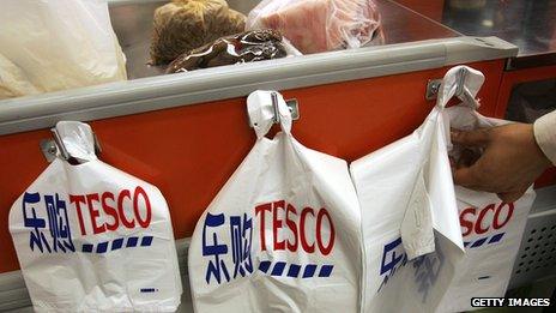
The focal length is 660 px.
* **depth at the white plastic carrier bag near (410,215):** 1.208 m
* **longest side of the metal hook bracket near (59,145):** 0.095 m
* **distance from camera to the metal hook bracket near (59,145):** 1.030 m
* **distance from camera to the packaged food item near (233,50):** 1.163 m
